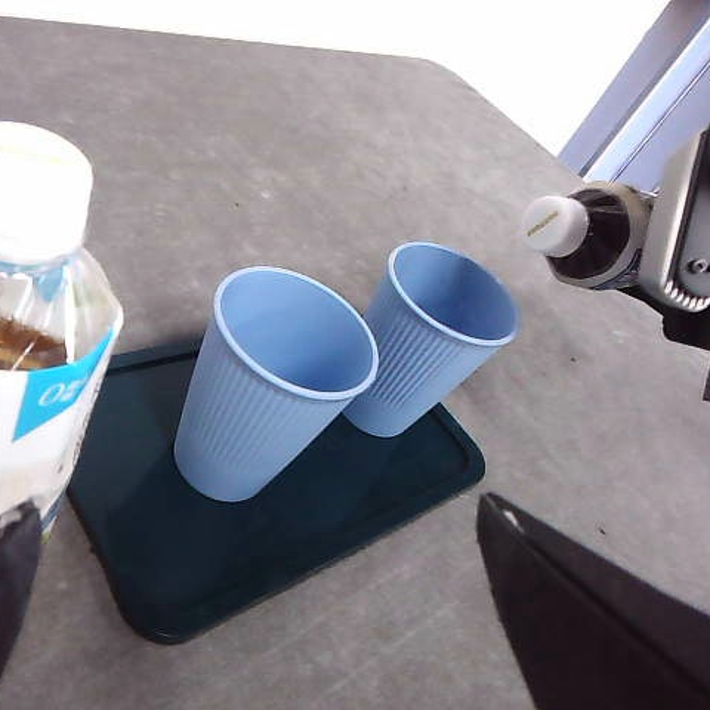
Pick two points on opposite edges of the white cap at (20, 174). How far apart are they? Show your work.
Actual span ≈ 3.3 cm
Edges: (7, 262), (28, 125)
Span in the image = √((28 - 7)² + (262 - 125)²) = 139 px
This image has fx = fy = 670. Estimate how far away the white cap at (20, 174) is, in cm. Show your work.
Distance from the camera = focal length × actual span / span in the image = 670 × 3.3 / 139 = 15.9 cm
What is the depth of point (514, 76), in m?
1.207
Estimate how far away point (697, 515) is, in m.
0.517
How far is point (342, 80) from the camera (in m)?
0.857
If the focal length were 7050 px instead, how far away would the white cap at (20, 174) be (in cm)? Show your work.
Distance from the camera = focal length × actual span / span in the image = 7050 × 3.3 / 139 = 167.4 cm
